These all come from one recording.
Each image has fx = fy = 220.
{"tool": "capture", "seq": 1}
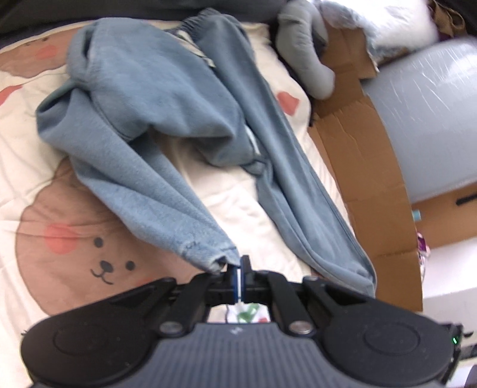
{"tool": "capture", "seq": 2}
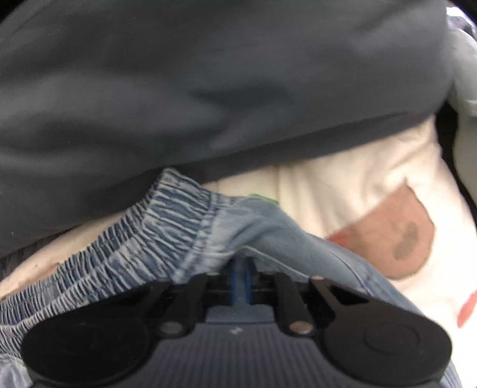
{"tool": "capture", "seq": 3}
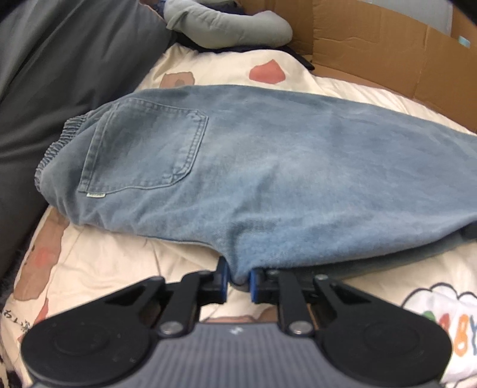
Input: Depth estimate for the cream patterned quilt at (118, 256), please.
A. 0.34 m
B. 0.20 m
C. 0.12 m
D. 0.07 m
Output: B. 0.20 m
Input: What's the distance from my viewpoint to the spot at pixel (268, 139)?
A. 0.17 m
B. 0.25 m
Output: B. 0.25 m
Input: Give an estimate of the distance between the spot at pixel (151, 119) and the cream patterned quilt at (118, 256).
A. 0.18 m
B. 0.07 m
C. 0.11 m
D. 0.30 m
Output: A. 0.18 m
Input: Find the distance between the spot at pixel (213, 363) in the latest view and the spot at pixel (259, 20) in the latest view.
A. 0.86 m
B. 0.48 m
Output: B. 0.48 m
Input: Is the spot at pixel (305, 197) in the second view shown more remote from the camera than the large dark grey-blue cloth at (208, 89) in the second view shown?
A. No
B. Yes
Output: B. Yes
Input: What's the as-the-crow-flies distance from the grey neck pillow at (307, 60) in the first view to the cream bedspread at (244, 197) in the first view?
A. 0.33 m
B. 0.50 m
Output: A. 0.33 m
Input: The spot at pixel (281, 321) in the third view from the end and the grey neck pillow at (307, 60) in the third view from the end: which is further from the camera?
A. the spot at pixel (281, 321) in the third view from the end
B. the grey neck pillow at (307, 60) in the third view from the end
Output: B. the grey neck pillow at (307, 60) in the third view from the end
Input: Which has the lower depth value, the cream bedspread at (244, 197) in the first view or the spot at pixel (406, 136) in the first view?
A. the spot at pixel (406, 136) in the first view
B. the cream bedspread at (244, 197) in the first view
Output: B. the cream bedspread at (244, 197) in the first view
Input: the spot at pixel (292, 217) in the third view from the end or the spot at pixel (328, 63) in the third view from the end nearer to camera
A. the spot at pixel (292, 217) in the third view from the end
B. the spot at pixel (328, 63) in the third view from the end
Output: A. the spot at pixel (292, 217) in the third view from the end
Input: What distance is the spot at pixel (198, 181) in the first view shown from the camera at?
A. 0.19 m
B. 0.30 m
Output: B. 0.30 m
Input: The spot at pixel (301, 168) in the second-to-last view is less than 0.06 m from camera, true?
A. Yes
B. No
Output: B. No
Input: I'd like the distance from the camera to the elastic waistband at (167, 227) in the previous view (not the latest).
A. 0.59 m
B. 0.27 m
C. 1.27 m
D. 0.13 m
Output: D. 0.13 m
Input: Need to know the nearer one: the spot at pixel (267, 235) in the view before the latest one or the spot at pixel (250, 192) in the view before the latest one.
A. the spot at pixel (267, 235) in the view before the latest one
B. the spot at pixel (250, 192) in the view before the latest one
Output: A. the spot at pixel (267, 235) in the view before the latest one
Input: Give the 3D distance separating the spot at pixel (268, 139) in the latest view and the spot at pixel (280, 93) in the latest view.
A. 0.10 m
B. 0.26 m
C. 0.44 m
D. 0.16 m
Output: A. 0.10 m
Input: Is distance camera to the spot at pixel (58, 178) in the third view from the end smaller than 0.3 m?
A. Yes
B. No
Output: A. Yes
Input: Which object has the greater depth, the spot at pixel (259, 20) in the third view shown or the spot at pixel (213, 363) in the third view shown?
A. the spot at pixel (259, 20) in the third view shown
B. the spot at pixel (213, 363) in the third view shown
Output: A. the spot at pixel (259, 20) in the third view shown
